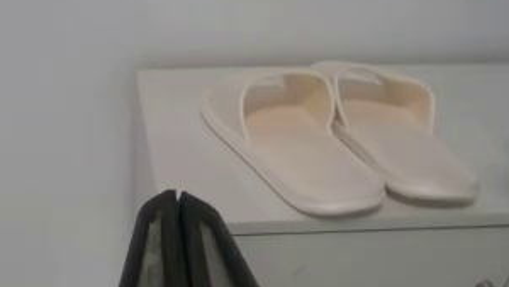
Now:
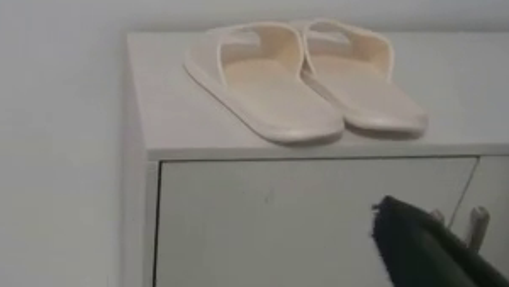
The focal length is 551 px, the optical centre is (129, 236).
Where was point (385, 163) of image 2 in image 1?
[432, 235]
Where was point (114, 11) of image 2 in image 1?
[124, 45]
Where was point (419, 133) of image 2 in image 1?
[470, 201]
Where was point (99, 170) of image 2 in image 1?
[108, 211]
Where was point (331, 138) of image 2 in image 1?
[371, 210]
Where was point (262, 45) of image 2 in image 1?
[286, 89]
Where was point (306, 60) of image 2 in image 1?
[337, 111]
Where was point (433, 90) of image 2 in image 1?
[477, 139]
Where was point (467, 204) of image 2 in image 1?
out of view
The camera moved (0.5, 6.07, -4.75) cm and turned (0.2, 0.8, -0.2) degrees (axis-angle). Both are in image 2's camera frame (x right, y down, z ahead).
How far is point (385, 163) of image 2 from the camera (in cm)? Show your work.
Same point in image 1: (432, 235)
Lens distortion: small
Without the rotation = (432, 235) rotated by (-0.2, -0.8, 0.2) degrees = (422, 238)
Disparity in y = 238 - 163 = 75 px
Pixels from centre = 238 - 236 = 2 px
Depth = (focal length * move down - pixels from centre * move ahead) / disparity = (551 * 6.07 - 2 * (-4.75)) / 75 = (3344.57 - (-9.5)) / 75 = 3354.07 / 75 = 44.7 cm
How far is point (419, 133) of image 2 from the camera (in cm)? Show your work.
Same point in image 1: (470, 201)
Lens distortion: too large to triangulate
Estimated depth: about 45.6 cm
